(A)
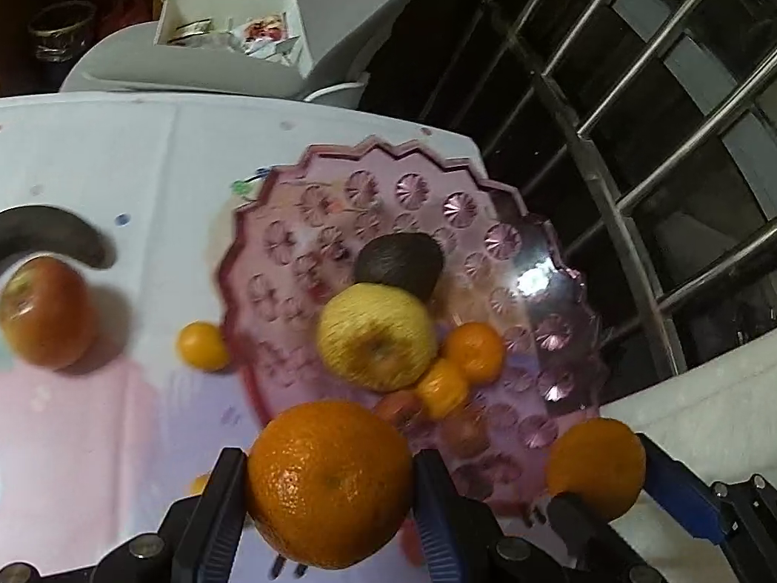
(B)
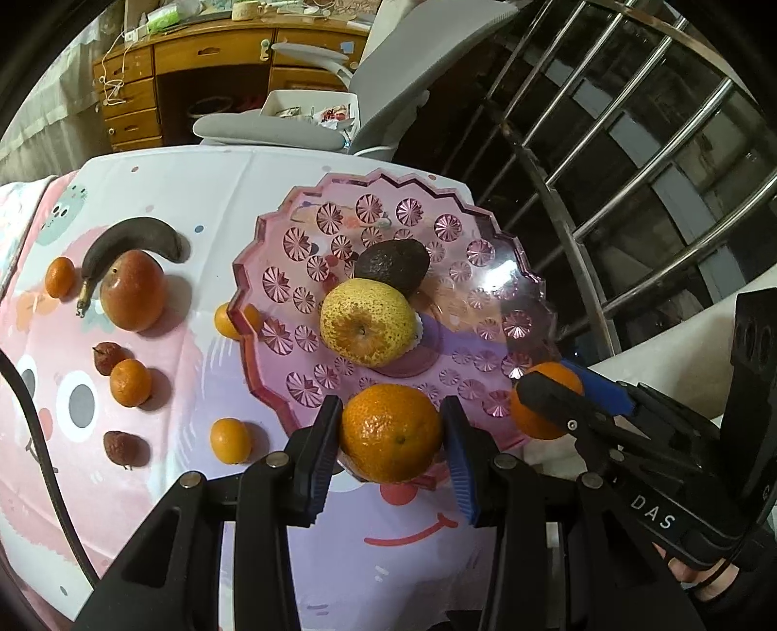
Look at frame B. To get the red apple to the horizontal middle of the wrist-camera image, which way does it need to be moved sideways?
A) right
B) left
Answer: A
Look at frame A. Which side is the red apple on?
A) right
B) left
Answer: B
